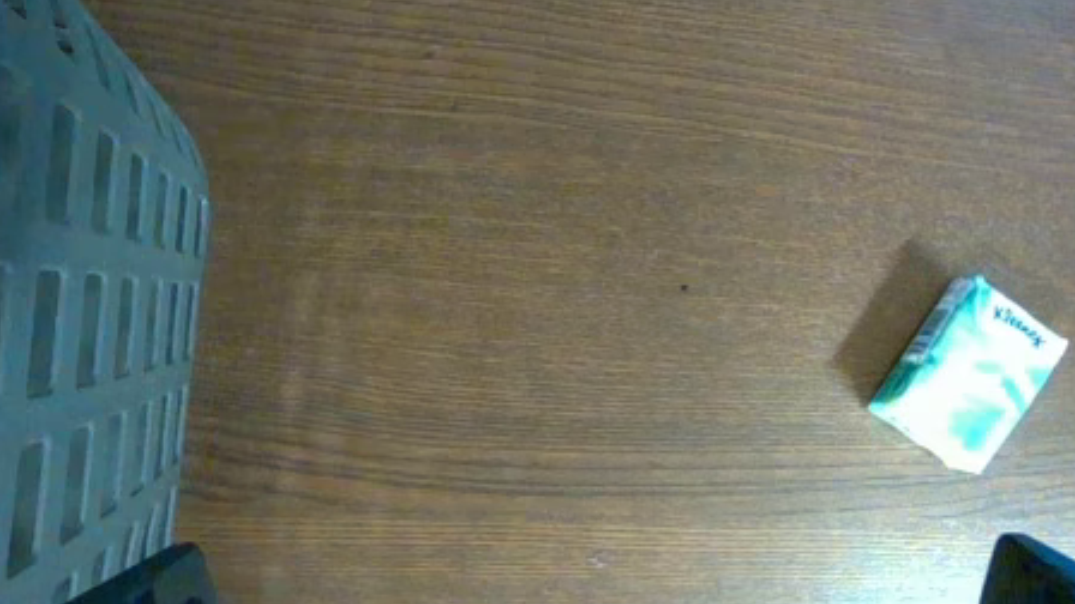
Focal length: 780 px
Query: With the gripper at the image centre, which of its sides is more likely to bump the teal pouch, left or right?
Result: Right
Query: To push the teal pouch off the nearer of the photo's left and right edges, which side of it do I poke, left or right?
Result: Left
